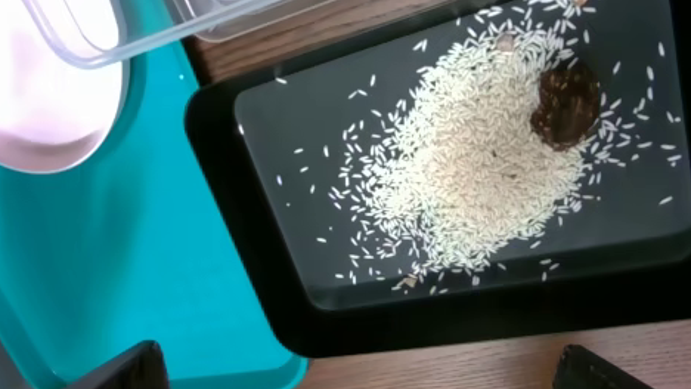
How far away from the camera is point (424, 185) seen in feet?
0.965

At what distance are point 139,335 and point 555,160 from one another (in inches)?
14.12

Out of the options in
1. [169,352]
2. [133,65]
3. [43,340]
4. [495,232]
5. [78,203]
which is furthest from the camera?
[43,340]

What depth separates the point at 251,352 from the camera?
0.388 metres

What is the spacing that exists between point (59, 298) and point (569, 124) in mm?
429

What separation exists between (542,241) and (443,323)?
0.081 metres

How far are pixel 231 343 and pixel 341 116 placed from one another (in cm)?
21.4

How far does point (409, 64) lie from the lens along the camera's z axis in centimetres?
27.0

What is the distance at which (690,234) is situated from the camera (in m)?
0.264

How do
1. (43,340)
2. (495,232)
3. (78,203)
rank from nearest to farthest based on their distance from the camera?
(495,232)
(78,203)
(43,340)

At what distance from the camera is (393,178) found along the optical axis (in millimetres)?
298

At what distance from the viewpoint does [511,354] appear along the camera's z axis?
32.4 centimetres

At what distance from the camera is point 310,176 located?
31.4 centimetres

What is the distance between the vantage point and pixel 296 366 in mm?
369

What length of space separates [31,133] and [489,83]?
0.330 m

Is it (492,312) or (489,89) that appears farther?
(492,312)

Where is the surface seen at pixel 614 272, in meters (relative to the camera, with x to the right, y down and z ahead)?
(0.163, 0.047, 0.283)

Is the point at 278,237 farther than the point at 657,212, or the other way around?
the point at 278,237

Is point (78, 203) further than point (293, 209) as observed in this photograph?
Yes

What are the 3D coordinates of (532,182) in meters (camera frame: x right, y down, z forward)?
(0.109, -0.007, 0.276)

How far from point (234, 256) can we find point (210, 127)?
0.347 ft

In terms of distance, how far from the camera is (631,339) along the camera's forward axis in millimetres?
296

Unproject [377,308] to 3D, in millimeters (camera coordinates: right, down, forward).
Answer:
(23, 80, 337)
